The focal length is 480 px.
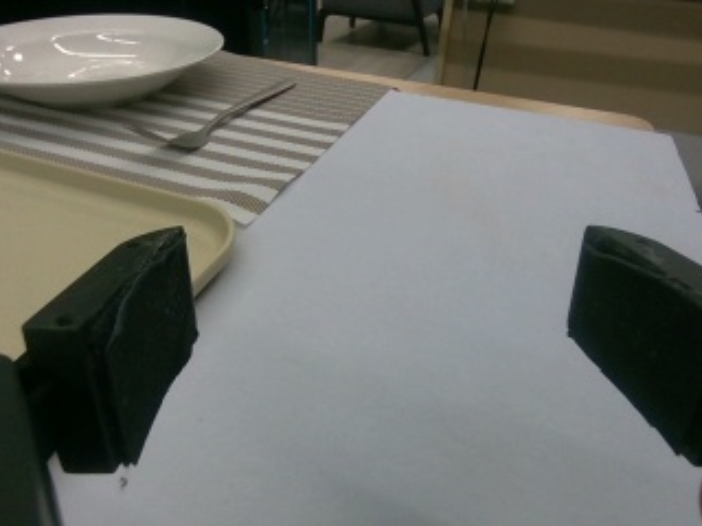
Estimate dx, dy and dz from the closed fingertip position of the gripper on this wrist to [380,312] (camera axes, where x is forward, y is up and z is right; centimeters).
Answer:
(8.8, -1.4, 0.4)

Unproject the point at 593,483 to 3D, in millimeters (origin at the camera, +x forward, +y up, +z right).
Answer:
(144, -67, 73)

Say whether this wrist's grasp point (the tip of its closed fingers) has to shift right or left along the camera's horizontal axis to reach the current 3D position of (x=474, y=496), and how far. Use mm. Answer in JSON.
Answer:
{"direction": "right", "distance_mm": 28}

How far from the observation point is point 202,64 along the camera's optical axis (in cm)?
46.9

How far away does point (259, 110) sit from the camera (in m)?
0.375

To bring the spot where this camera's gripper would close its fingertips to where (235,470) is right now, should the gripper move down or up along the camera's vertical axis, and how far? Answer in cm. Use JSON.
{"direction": "down", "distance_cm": 5.6}

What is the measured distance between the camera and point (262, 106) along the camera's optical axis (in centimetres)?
38.2

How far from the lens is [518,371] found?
0.178m

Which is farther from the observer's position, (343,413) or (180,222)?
(180,222)

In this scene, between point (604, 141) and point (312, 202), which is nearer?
point (312, 202)

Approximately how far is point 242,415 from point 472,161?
0.751 ft

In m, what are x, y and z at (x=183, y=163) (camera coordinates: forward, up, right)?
(0.296, 0.062, -0.105)

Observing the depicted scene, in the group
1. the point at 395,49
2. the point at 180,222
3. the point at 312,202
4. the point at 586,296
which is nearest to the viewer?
the point at 586,296

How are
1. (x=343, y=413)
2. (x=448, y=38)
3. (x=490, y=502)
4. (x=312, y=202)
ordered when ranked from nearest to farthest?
(x=490, y=502) → (x=343, y=413) → (x=312, y=202) → (x=448, y=38)

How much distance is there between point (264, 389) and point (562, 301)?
0.133 m

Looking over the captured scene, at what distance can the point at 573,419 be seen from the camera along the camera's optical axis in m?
0.162

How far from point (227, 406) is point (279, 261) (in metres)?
0.080

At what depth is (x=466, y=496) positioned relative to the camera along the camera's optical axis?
0.459 ft

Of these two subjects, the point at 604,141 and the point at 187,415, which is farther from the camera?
the point at 604,141

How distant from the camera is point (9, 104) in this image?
36.2 cm

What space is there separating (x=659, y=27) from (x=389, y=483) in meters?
1.494

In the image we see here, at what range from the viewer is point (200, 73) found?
442 mm

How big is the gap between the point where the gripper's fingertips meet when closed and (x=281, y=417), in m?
0.072

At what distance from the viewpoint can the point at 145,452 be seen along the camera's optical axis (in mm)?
146

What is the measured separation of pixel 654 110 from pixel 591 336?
153.5 cm

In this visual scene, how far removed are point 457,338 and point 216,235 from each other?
0.400 feet

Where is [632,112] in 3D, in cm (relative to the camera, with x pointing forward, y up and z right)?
(134.8, 42.6, 79.8)
